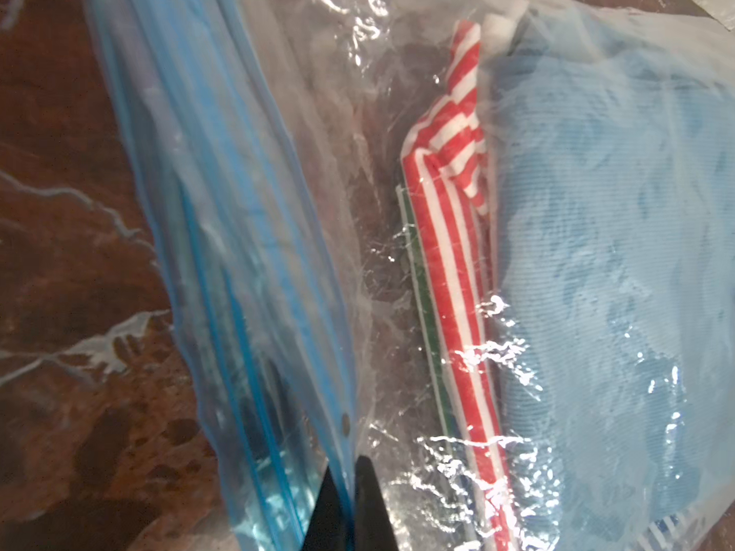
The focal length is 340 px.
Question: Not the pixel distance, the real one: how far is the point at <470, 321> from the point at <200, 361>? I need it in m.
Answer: 0.081 m

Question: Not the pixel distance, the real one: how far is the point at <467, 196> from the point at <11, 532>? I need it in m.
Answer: 0.140 m

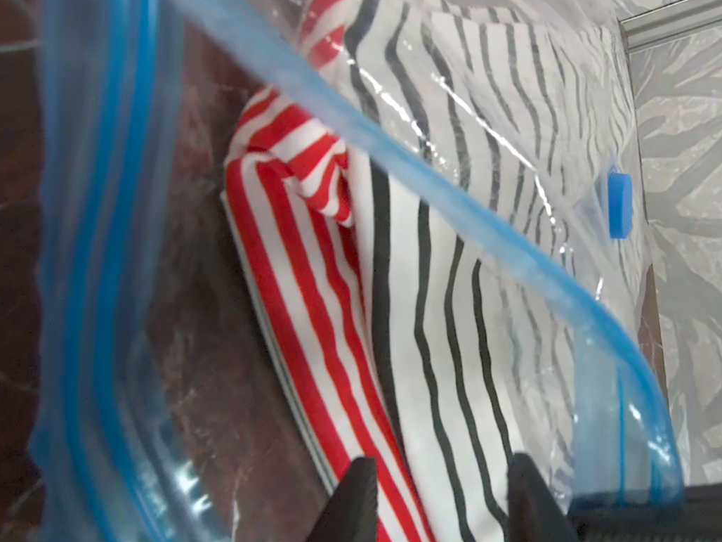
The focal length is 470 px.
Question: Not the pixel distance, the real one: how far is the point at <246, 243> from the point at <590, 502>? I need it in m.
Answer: 0.101 m

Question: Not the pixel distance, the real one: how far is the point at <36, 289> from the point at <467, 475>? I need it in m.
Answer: 0.141 m

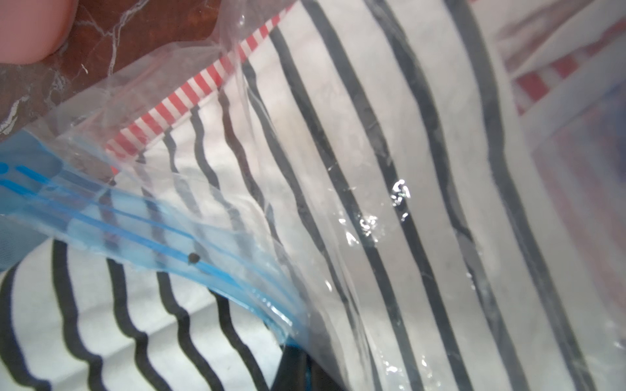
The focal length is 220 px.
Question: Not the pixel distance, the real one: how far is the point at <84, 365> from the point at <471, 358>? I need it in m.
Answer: 0.192 m

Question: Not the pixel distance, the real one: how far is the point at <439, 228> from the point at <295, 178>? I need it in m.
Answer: 0.074 m

